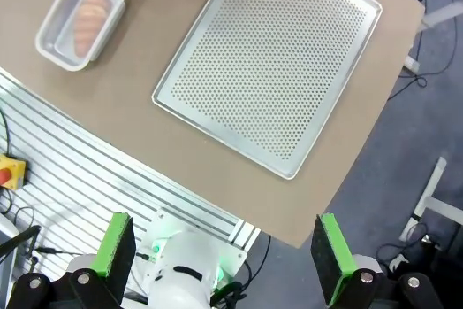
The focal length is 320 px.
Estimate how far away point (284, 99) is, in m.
0.591
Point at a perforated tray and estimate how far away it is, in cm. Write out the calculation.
Location: (256, 76)
Endpoints: (200, 12), (339, 93)
Size in the image = sqrt((339 - 200)**2 + (93 - 12)**2) = 161 px
Real size ~ 30.8 cm
Depth = focal length * real size / size in the image = 320 * 30.8 / 161 = 61.2 cm
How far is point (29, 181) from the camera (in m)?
0.736
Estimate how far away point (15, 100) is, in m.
0.725
